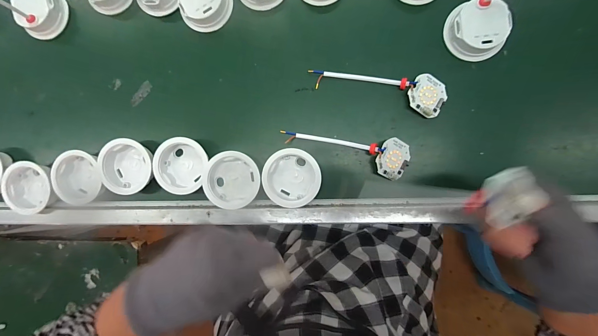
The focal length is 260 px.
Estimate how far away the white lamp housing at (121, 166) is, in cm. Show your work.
Opposite edges: (124, 137), (124, 195)
Real size ≈ 7.8 cm
Apparent size = 195 - 137 = 58 px
Depth = focal length · real size / apparent size = 260 · 7.8 / 58 = 35.0 cm
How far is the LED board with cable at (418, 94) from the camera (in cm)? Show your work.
Opposite edges: (307, 71), (441, 108)
Real size ≈ 17.5 cm
Apparent size = √((441 - 307)² + (108 - 71)²) = 139 px
Depth = focal length · real size / apparent size = 260 · 17.5 / 139 = 32.7 cm
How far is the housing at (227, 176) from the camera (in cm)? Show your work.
Opposite edges: (231, 150), (231, 209)
Real size ≈ 7.7 cm
Apparent size = 209 - 150 = 59 px
Depth = focal length · real size / apparent size = 260 · 7.7 / 59 = 33.9 cm
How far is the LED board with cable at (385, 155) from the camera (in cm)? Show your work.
Opposite edges: (281, 130), (403, 173)
Real size ≈ 16.4 cm
Apparent size = √((403 - 281)² + (173 - 130)²) = 129 px
Depth = focal length · real size / apparent size = 260 · 16.4 / 129 = 33.1 cm
